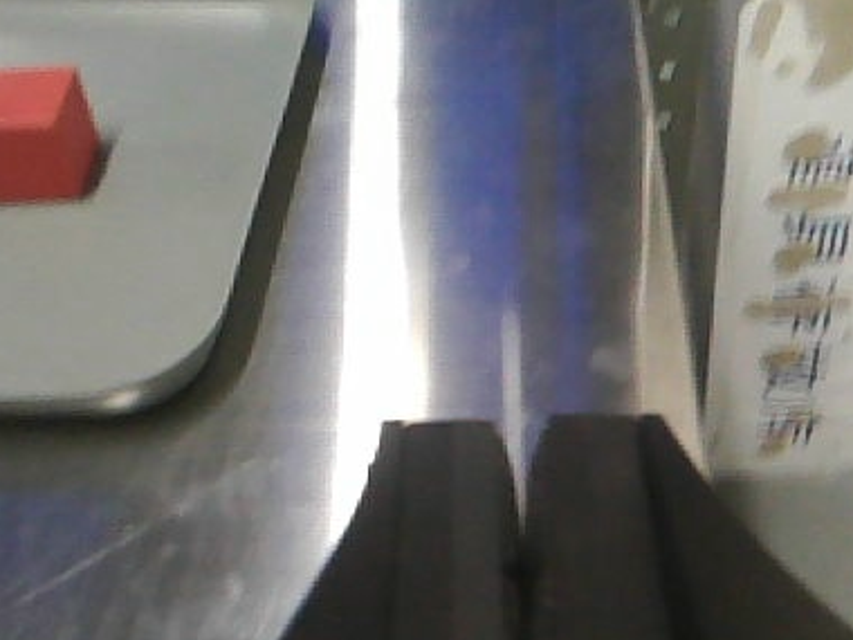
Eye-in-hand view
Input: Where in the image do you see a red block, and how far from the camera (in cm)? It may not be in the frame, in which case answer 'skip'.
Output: <23, 131>, 37 centimetres
